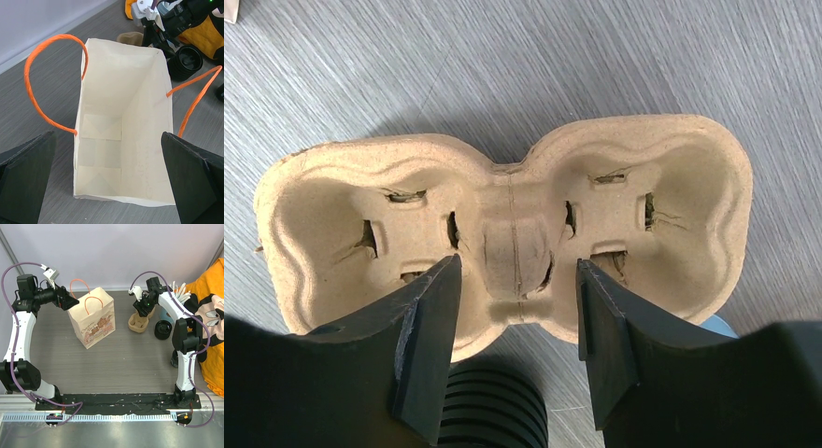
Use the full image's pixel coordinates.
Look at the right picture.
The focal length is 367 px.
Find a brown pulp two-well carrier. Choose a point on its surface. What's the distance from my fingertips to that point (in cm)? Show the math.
Where the fingertips would meet: at (517, 267), depth ≈ 14.9 cm
Brown pulp two-well carrier: at (504, 170), depth ≈ 16.4 cm
Ahead = object depth - fingertip depth = 16.4 - 14.9 = 1.5 cm
Right of the fingertips ≈ -0.6 cm
Down from the fingertips ≈ -4.2 cm
Distance = √(ahead² + right² + down²) = √(1.5² + (-0.6)² + (-4.2)²) = 4.5 cm
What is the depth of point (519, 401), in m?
0.231
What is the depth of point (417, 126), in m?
0.208
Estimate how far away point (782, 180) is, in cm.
23.6
